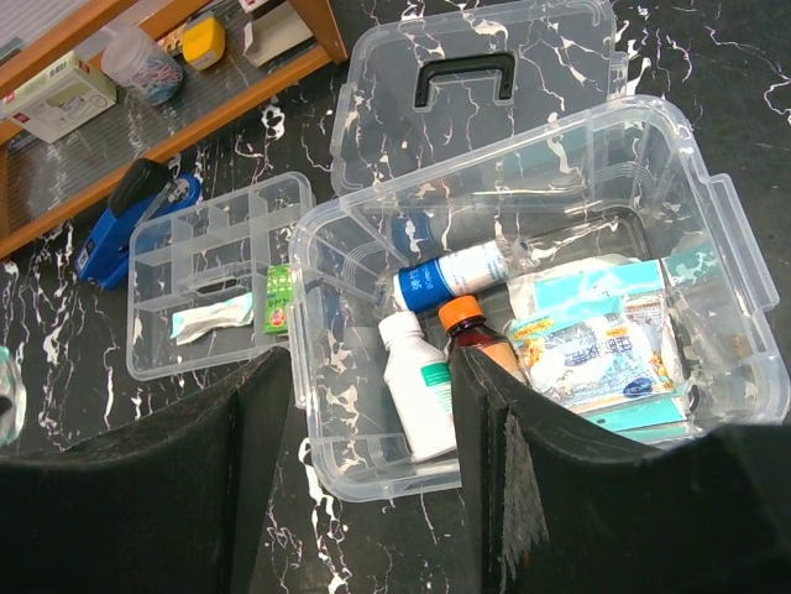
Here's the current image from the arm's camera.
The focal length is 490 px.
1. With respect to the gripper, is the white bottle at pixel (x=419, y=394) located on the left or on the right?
Right for the white bottle at pixel (x=419, y=394).
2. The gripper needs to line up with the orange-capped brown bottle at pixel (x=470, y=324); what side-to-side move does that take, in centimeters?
It comes to 6.0 centimeters to the right.
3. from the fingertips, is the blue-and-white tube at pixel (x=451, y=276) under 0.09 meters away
No
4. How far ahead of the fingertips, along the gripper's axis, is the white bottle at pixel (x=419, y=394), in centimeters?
7.5 centimeters.
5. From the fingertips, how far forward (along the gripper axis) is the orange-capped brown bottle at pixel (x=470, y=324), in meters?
0.114 meters.
